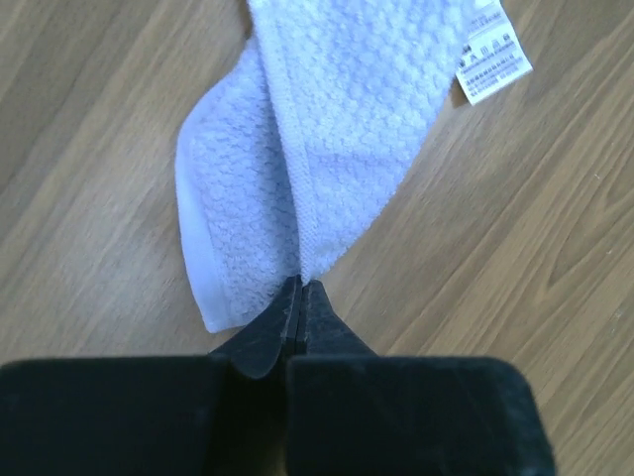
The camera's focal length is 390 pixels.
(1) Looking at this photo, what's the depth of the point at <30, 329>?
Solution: 13.6 cm
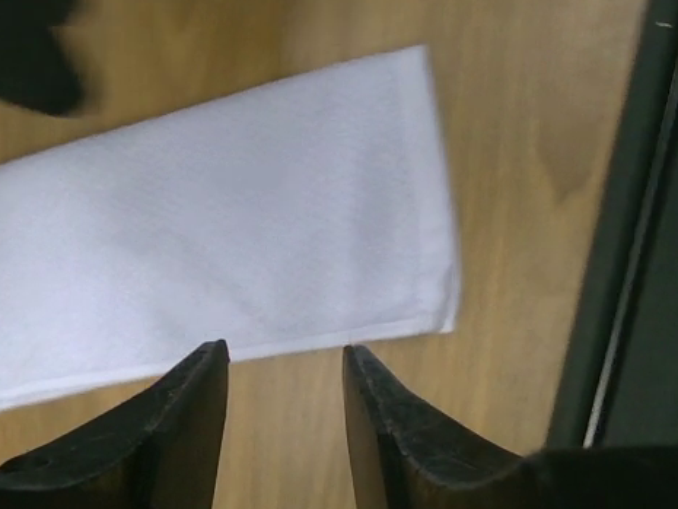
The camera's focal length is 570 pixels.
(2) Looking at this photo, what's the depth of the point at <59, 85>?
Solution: 13.1 cm
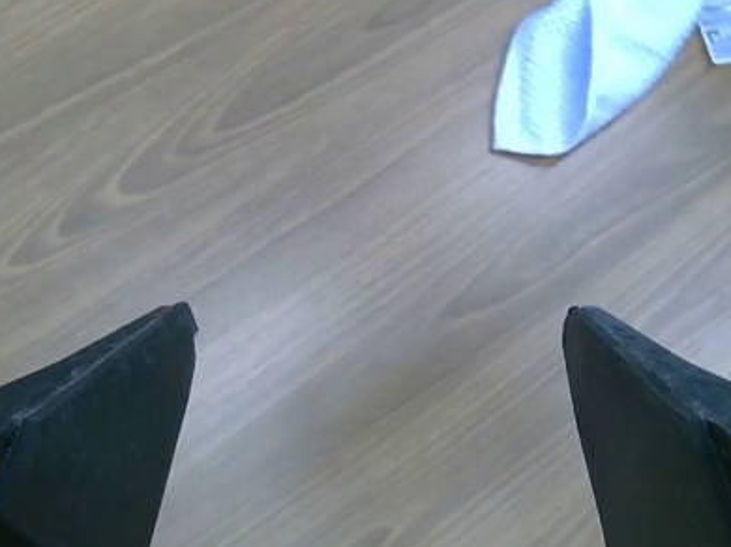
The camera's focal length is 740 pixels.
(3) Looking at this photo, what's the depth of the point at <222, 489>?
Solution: 35.8 cm
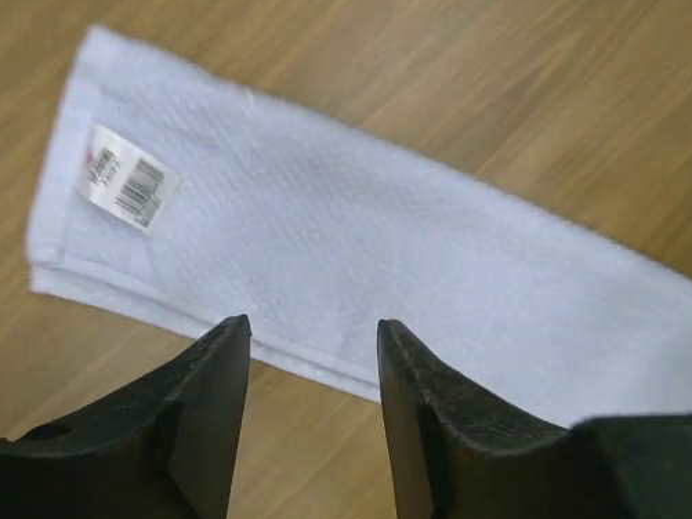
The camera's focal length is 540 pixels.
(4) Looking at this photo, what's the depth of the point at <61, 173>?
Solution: 25.0 cm
